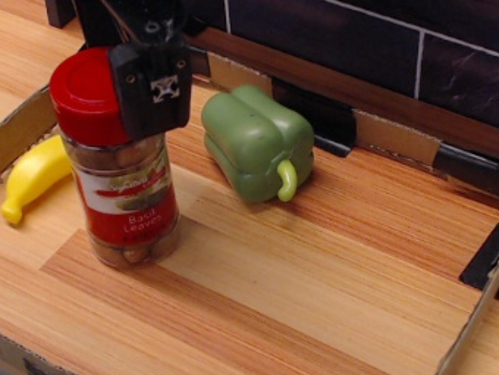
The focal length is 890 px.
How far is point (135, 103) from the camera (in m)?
0.342
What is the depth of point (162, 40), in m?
0.314
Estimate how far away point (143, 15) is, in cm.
32.2
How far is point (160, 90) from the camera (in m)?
0.331
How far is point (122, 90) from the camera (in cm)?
33.5
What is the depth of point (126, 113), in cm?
34.8
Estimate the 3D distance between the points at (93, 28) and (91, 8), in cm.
1.1
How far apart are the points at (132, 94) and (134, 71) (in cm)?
1.2
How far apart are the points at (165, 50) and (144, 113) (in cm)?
4.0
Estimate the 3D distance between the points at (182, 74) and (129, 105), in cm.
2.3
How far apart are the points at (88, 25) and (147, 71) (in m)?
0.079
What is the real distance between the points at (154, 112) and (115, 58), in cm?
3.8
